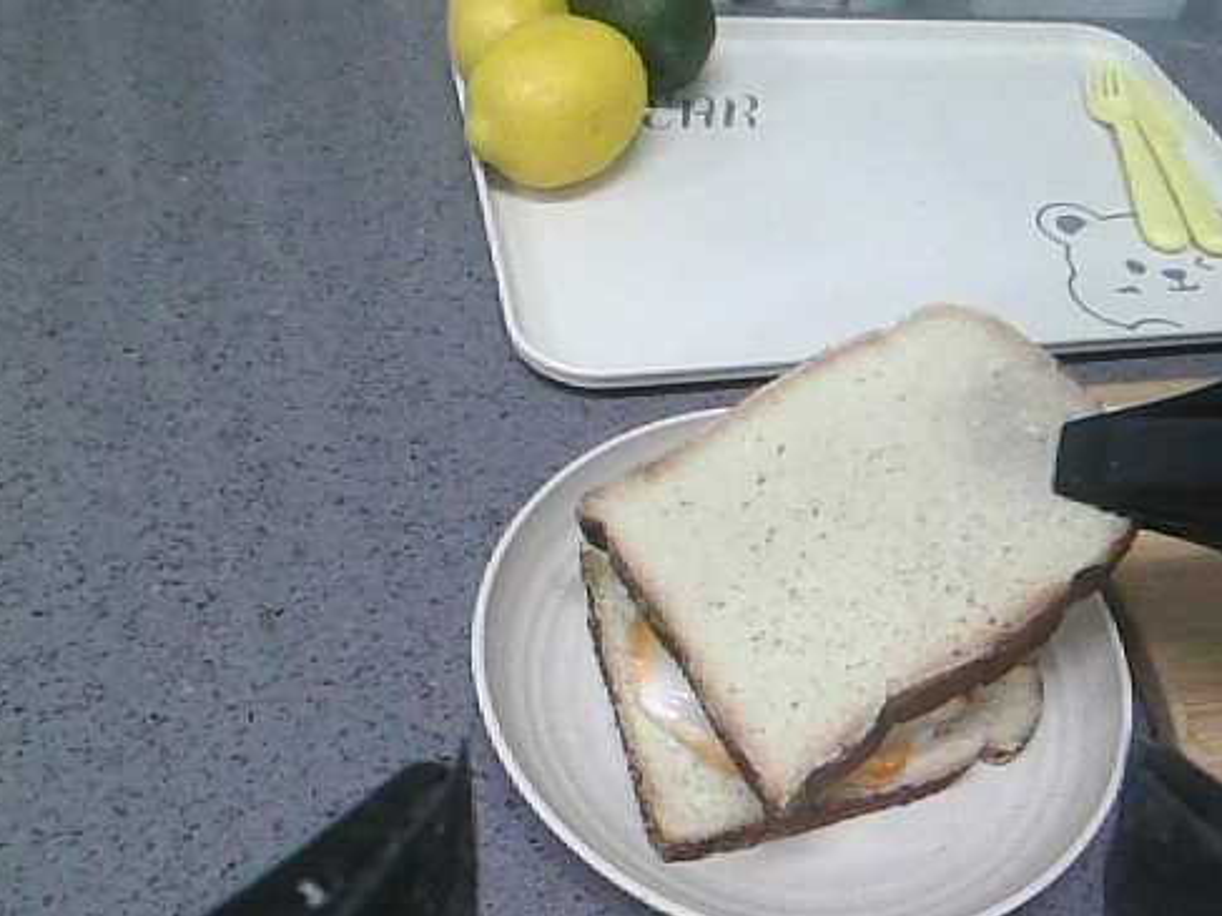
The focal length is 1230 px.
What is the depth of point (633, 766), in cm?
34.6
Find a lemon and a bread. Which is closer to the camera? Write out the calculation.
Lemon: pixel (560, 86), depth ≈ 49.8 cm
Bread: pixel (861, 545), depth ≈ 34.3 cm
Comparison: 34.3 < 49.8
Closer to the camera: bread
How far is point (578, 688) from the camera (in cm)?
37.3
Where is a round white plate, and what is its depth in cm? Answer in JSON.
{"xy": [922, 872], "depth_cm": 34.8}
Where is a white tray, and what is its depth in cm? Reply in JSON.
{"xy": [849, 174], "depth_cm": 59.1}
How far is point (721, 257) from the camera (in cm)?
52.7
